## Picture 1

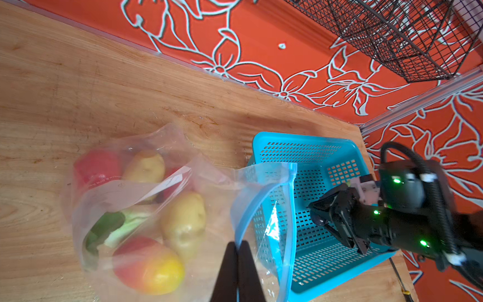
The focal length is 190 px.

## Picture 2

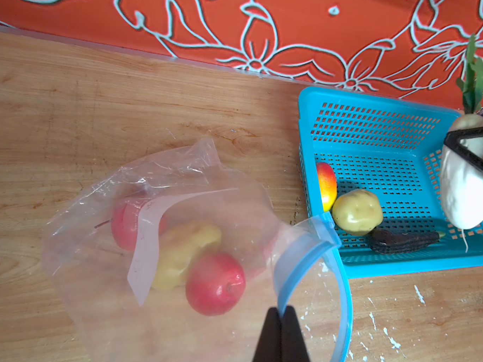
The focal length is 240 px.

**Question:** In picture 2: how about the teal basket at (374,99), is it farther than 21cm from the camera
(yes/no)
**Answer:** Yes.

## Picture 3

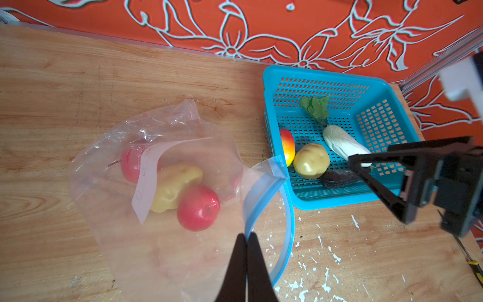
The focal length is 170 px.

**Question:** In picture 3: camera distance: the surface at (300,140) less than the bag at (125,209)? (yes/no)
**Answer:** No.

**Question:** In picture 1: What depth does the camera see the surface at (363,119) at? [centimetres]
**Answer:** 80.0cm.

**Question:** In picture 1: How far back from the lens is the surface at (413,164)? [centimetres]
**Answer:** 26.9cm.

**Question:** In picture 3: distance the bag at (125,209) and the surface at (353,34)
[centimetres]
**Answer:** 66.5cm.

